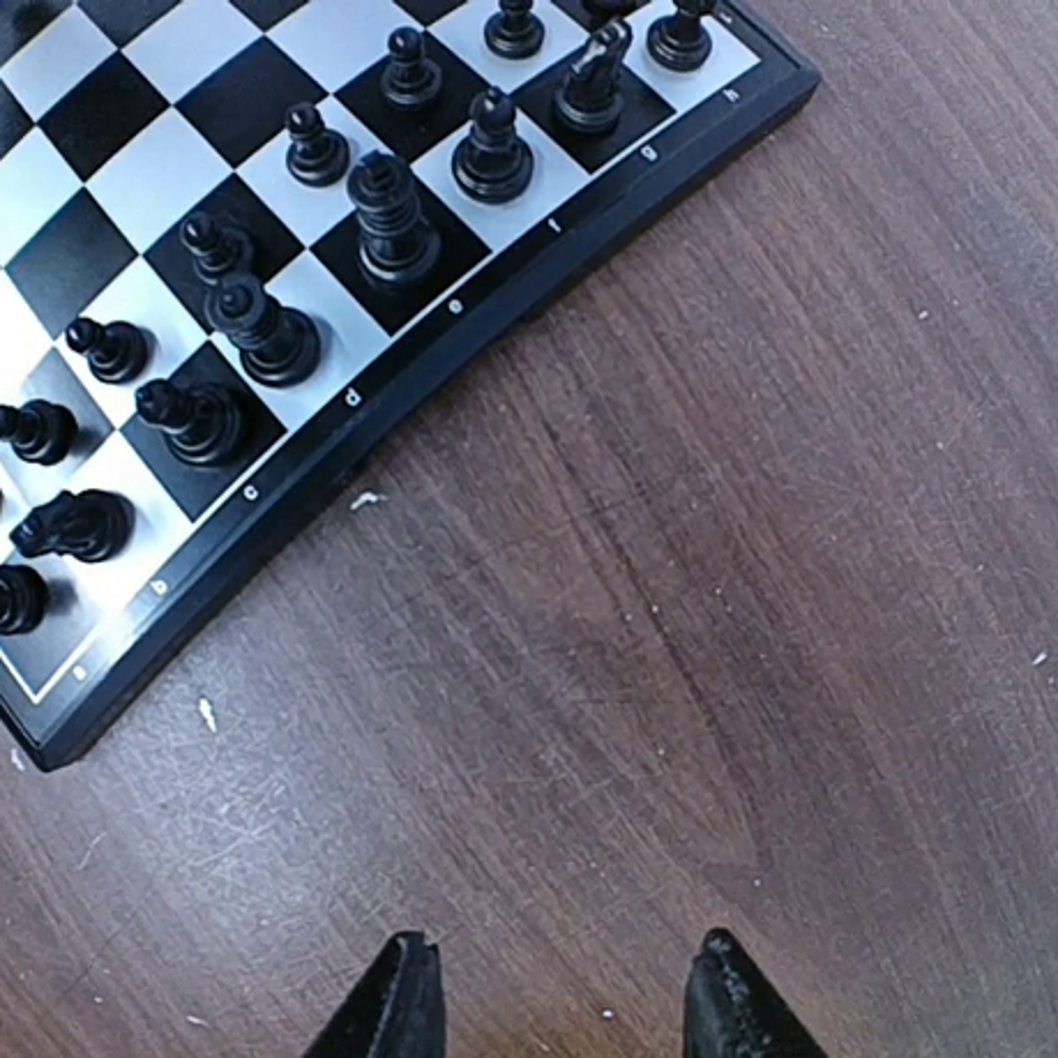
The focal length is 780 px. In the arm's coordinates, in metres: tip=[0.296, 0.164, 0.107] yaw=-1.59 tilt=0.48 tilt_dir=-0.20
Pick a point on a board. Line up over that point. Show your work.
Board: pixel (28, 160)
Going straight down, the gripper lands at: (527, 788)
Offset right in the image ~ -0.138 m
Offset up in the image ~ 0.168 m
Image right, in the arm's axes = (cos(yaw), sin(yaw)) = (cos(-1.59), sin(-1.59)) = (-0.019, -1.000)
Image up, in the arm's axes = (-sin(yaw), cos(yaw)) = (1.000, -0.019)
Move = offset right * image right + offset up * image up = -0.138 * (-0.019, -1.000) + 0.168 * (1.000, -0.019) = (0.171, 0.135) m
Target = tip + move = (0.296, 0.164) + (0.171, 0.135) = (0.467, 0.299) m
Length of the move = sqrt(0.171**2 + 0.135**2) = 0.218 m
Lined up before the move (within 0.02 m)? 0.218 >= 0.02, so no
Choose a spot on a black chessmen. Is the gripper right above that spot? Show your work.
Black chessmen: pixel (489, 160)
Going straight down, the gripper lands at: (527, 788)
Offset right in the image ~ -0.008 m
Offset up in the image ~ 0.147 m
Image right, in the arm's axes = (cos(yaw), sin(yaw)) = (cos(-1.59), sin(-1.59)) = (-0.019, -1.000)
Image up, in the arm's axes = (-sin(yaw), cos(yaw)) = (1.000, -0.019)
Move = offset right * image right + offset up * image up = -0.008 * (-0.019, -1.000) + 0.147 * (1.000, -0.019) = (0.147, 0.005) m
Target = tip + move = (0.296, 0.164) + (0.147, 0.005) = (0.443, 0.169) m
Length of the move = sqrt(0.147**2 + 0.005**2) = 0.147 m
Lined up (within 0.02 m)? 0.147 >= 0.02, so no
